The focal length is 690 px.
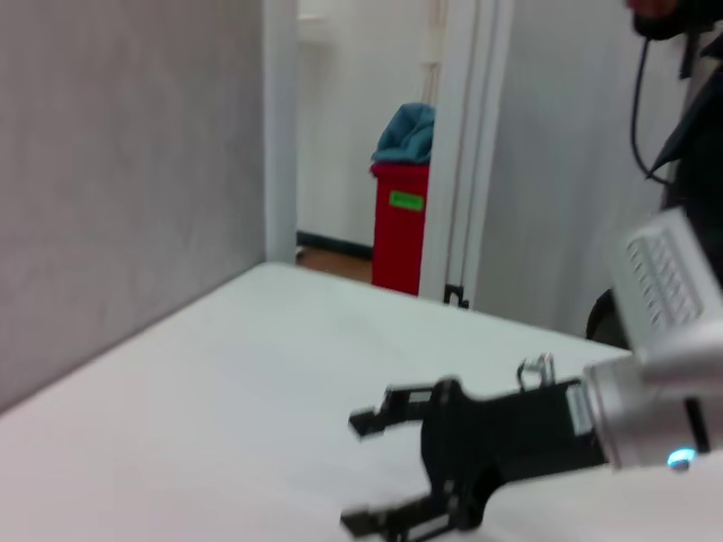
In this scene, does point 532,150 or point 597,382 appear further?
point 532,150

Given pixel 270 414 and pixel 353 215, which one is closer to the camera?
pixel 270 414

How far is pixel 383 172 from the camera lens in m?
2.135

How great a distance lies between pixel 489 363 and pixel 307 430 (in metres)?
0.201

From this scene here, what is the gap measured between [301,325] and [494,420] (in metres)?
0.371

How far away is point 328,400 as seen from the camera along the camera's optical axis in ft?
1.949

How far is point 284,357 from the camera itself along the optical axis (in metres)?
0.659

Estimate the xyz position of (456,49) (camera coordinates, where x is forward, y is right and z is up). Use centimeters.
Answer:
(158.1, 23.5, 51.5)

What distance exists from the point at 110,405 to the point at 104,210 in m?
0.176

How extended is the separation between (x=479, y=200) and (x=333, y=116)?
57.89 inches

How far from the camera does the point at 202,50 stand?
2.314 feet

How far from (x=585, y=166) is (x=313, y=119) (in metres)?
1.723

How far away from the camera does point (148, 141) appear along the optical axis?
661mm

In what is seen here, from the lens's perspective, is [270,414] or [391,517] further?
[270,414]

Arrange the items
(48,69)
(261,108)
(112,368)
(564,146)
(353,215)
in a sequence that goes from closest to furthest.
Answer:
1. (48,69)
2. (112,368)
3. (261,108)
4. (564,146)
5. (353,215)

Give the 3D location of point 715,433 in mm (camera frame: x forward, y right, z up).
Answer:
(318, 166, -73)

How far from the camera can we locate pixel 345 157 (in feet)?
10.110

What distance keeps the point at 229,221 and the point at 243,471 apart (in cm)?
37.8

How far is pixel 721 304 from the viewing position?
289 millimetres

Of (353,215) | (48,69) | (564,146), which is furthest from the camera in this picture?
(353,215)

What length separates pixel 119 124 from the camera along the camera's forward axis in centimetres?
62.2

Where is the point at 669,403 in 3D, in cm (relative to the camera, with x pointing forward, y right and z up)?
(32.5, 14.7, -6.1)

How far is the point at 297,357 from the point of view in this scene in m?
0.659
